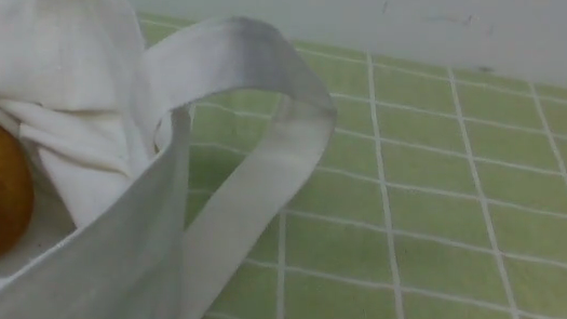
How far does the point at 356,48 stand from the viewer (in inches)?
23.32

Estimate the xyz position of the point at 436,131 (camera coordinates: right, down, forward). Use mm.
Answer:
(79, -14, 525)

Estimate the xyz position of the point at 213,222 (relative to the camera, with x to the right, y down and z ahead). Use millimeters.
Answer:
(-28, 25, 392)

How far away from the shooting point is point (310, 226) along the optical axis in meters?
0.423

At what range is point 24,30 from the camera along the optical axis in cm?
36.3

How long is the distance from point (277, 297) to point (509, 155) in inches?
7.77

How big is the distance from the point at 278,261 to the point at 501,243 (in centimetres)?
11.5

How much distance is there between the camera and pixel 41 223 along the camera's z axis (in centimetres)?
37.6

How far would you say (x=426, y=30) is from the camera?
58.7 centimetres

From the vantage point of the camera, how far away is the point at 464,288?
421mm

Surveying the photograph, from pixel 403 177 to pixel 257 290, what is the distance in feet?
0.425

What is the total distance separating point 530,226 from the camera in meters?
0.474

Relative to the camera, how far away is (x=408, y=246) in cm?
43.4

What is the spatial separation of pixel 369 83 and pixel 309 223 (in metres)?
0.145

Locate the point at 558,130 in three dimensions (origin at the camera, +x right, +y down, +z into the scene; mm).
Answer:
(149, -16, 564)

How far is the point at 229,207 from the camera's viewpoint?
401 mm
